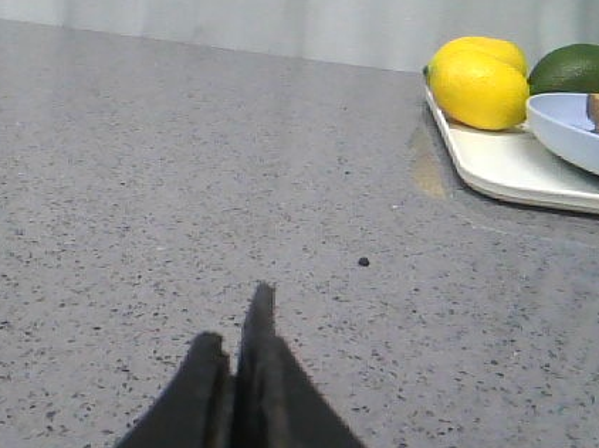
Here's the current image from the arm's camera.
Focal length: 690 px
Q: Which sits in front relative to the camera, pixel column 521, row 356 or pixel column 293, row 200?
A: pixel column 521, row 356
Q: Is pixel column 572, row 224 less than 53 centimetres out from the lens? Write 1 for yes and 0 for no.
A: 1
Q: How far is pixel column 90, row 292 from me, looking through this camera? (in cm) Leave out the unit.
A: 28.1
Q: Checking: how far is pixel column 305, row 51 from pixel column 293, row 200? (in cm) Leave out the unit.
A: 40.2
